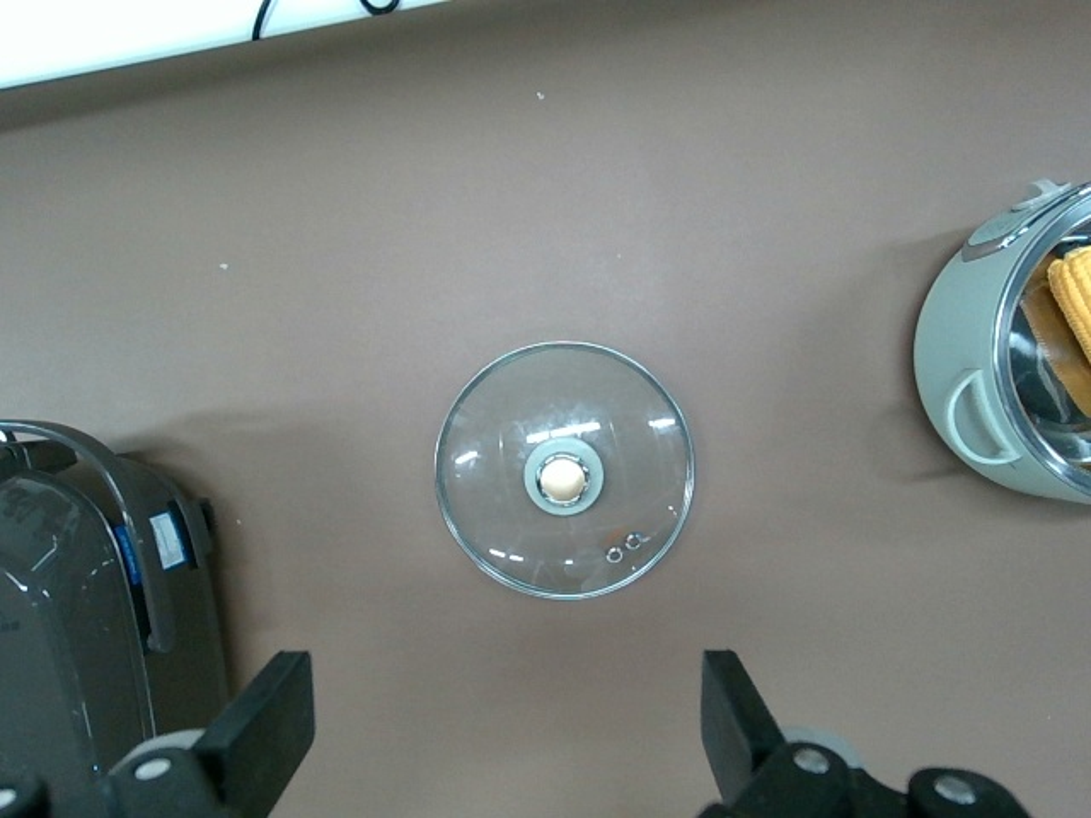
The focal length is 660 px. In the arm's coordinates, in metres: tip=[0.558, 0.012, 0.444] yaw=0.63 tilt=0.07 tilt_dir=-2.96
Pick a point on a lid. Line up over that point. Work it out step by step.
Lid: pixel (563, 472)
Going straight down, the gripper lands at: (569, 463)
Gap right in the picture ≈ -0.006 m
Gap up in the picture ≈ -0.008 m
Picture right, in the arm's axes = (cos(yaw), sin(yaw)) = (cos(0.63), sin(0.63)) = (0.808, 0.589)
Picture up, in the arm's axes = (-sin(yaw), cos(yaw)) = (-0.589, 0.808)
Move = gap right × picture right + gap up × picture up = -0.006 × (0.808, 0.589) + (-0.008) × (-0.589, 0.808) = (0.000, -0.010) m
Target = tip + move = (0.558, 0.012) + (0.000, -0.010) = (0.558, 0.002) m
Distance to move = √(0.000² + (-0.010)²) = 0.010 m
Already lined up (within 0.02 m)? 0.010 < 0.02, so yes
